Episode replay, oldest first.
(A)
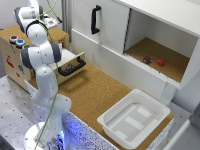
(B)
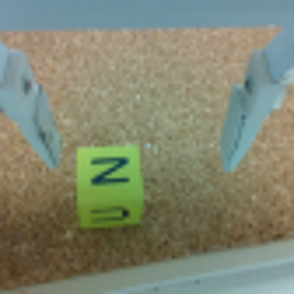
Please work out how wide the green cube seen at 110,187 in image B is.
3.3 cm
